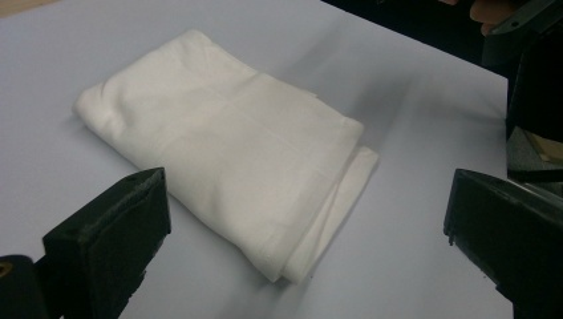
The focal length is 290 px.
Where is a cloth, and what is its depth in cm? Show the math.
Position in the image: (226, 142)
Opposite edges: (113, 77), (321, 205)
Span in the image = √((321 − 113)² + (205 − 77)²) = 244 px
True span ≈ 18.1 cm
Distance = focal length × true span / span in the image = 290 × 18.1 / 244 = 21.5 cm
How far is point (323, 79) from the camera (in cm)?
32.0
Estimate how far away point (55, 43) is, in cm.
27.5
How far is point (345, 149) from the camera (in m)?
0.229
